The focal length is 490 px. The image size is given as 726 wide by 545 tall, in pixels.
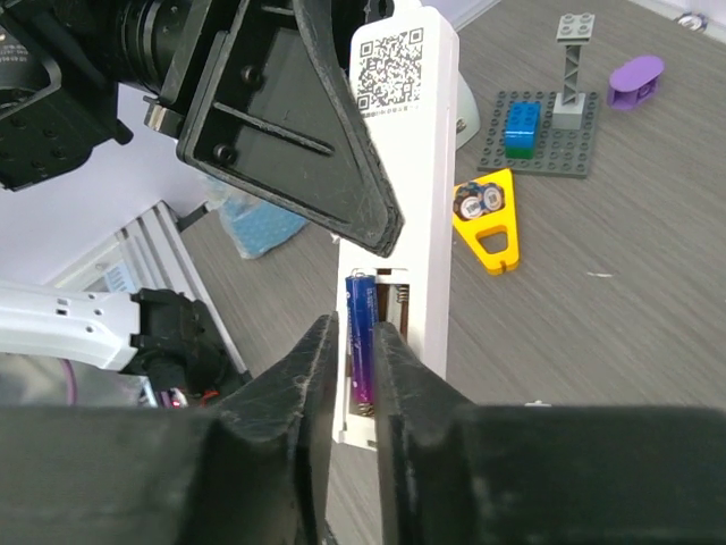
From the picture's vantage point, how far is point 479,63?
703mm

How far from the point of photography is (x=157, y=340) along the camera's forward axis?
46.7 centimetres

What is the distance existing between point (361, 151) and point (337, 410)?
0.285 feet

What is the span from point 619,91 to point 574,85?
7.4cm

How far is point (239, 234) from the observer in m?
0.622

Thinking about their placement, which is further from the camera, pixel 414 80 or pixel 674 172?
pixel 674 172

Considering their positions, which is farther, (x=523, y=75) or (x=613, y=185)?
(x=523, y=75)

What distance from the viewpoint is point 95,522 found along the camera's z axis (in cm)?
2.9

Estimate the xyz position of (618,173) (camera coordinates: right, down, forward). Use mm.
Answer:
(293, -114, 558)

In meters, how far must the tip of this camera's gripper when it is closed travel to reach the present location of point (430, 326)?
0.026

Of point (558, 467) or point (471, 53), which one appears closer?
point (558, 467)

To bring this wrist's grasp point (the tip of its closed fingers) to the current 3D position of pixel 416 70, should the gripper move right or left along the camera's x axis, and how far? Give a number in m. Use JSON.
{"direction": "right", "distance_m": 0.021}

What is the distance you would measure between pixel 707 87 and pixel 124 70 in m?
0.635

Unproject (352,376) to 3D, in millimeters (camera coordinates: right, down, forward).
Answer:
(-4, 35, 167)

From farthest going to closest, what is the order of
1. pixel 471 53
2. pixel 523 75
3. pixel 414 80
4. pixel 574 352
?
pixel 471 53 → pixel 523 75 → pixel 574 352 → pixel 414 80

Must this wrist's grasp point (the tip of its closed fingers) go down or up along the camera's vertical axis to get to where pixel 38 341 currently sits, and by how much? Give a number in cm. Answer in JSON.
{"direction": "down", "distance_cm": 4.1}

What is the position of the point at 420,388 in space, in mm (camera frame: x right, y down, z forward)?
(11, 22, 91)

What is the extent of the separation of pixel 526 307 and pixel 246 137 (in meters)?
0.410

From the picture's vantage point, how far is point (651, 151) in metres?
0.558

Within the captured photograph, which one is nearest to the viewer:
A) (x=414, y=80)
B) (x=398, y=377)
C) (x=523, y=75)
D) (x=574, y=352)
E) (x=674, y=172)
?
(x=398, y=377)

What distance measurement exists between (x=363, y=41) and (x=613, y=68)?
58.5 cm

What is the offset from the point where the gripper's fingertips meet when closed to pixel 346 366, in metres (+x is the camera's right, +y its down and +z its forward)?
(-0.003, 0.015, 0.019)

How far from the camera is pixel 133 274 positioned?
71.5 cm

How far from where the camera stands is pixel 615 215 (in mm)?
536

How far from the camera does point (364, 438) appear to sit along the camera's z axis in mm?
163

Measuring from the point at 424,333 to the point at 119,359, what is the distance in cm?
39.5

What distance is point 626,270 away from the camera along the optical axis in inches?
19.86
